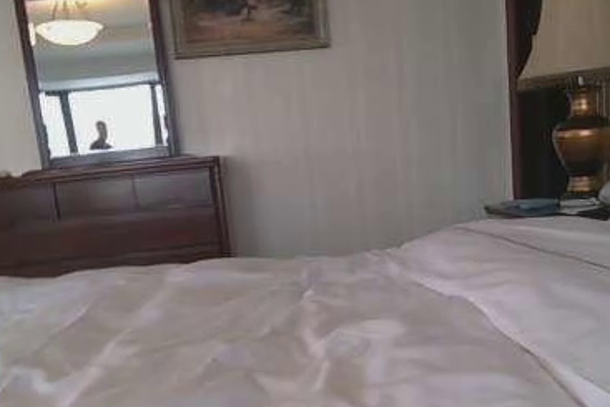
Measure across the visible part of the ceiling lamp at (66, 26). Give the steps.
Physical span ≈ 21.5 cm
Edges: (52, 17), (89, 43)
Apparent span = √((89 − 52)² + (43 − 17)²) = 45 px
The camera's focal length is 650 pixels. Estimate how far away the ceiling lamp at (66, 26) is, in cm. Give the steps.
Distance = focal length × physical span / apparent span = 650 × 21.5 / 45 = 310.6 cm
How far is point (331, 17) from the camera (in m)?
3.367
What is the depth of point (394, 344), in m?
0.742
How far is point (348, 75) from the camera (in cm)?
342.9
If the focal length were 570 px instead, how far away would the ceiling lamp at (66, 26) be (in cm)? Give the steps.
Distance = focal length × physical span / apparent span = 570 × 21.5 / 45 = 272.3 cm
